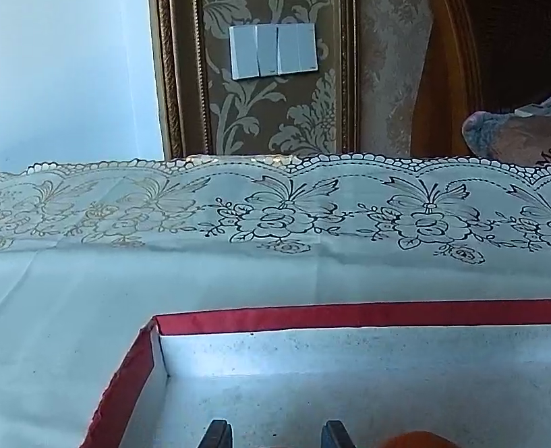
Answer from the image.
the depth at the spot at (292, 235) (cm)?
About 37 cm from the camera.
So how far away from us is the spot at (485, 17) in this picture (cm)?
The spot at (485, 17) sits about 109 cm away.
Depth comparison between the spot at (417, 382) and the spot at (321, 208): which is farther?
The spot at (321, 208) is farther.
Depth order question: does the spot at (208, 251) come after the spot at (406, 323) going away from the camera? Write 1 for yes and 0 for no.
1
